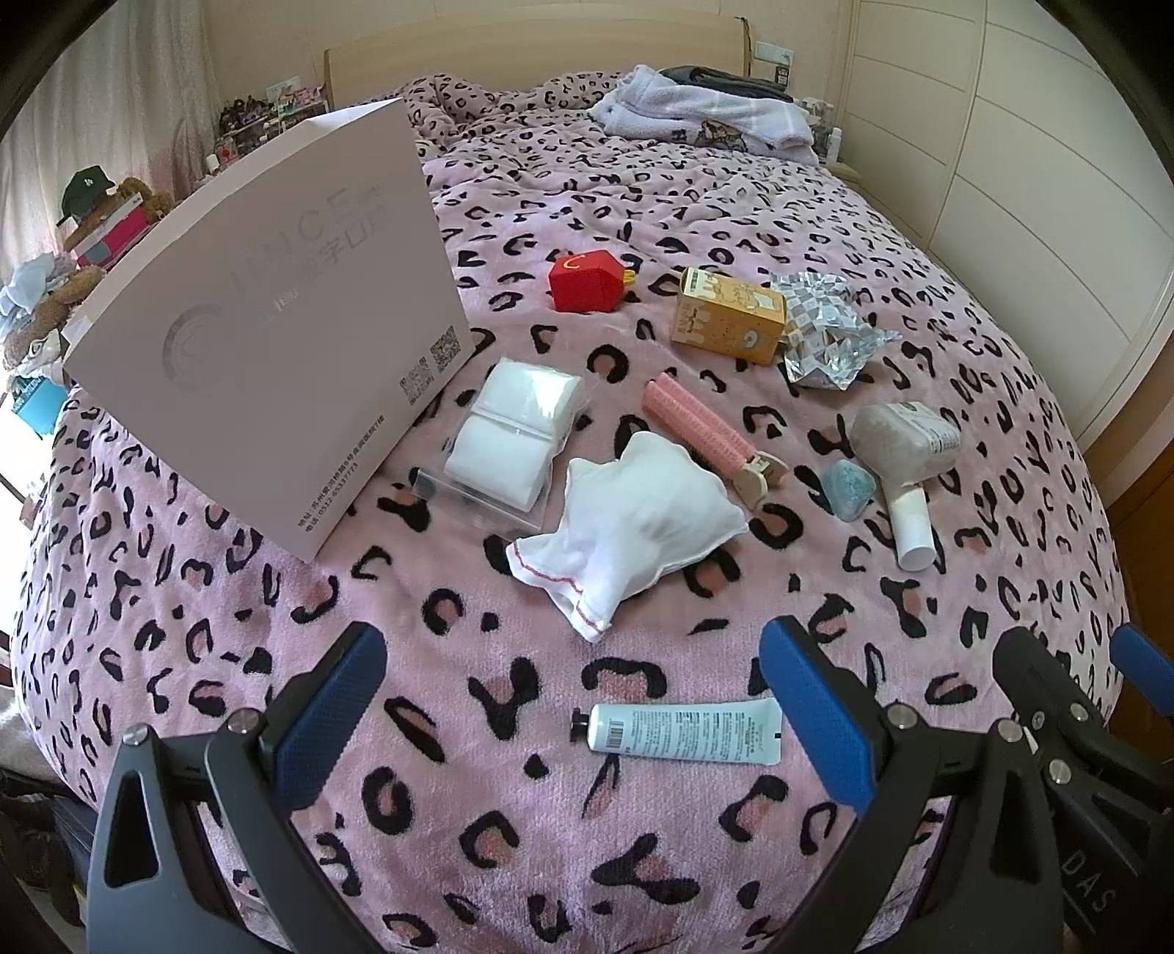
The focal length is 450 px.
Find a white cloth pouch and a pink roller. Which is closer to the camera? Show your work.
White cloth pouch: at (634, 517), depth ≈ 22.0 cm
Pink roller: at (700, 422), depth ≈ 27.6 cm
Comparison: 22.0 < 27.6
Answer: white cloth pouch
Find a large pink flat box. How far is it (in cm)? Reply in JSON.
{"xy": [287, 330], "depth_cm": 17.3}
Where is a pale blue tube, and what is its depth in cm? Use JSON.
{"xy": [678, 730], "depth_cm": 19.3}
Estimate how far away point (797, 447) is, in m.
0.295
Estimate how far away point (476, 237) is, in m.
0.446
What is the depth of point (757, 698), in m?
0.210
